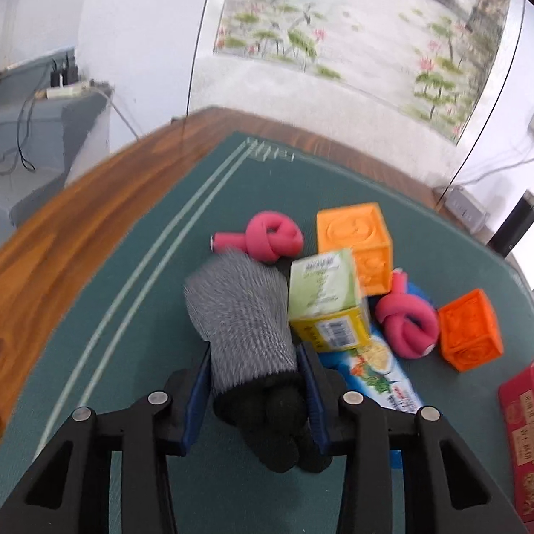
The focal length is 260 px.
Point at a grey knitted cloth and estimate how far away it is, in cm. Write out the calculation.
Pixel: (236, 298)
Endpoints: (197, 331), (287, 303)
Size in the image = sqrt((287 - 197)^2 + (331 - 303)^2) = 94 px
Real size: about 4.6 cm
Depth = focal length * real size / size in the image = 260 * 4.6 / 94 = 12.7 cm
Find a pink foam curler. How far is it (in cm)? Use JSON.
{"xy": [397, 310], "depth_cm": 17.8}
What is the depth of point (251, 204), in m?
0.278
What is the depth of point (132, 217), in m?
0.228
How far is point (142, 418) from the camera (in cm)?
6.4
